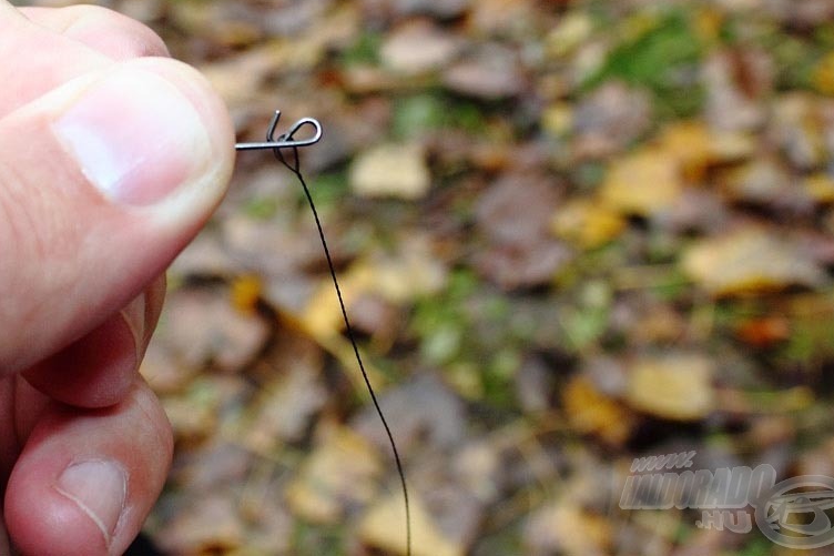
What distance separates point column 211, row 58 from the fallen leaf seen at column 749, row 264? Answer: They're about 15.8 in apart.
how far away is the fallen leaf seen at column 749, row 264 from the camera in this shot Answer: Around 31.4 in.
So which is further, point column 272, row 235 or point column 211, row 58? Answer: Point column 211, row 58 sits farther back.
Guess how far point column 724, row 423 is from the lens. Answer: Somewhere near 29.2 in.
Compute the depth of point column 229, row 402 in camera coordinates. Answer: The depth is 31.4 in.
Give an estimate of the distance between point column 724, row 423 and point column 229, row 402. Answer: My estimate is 10.1 in.
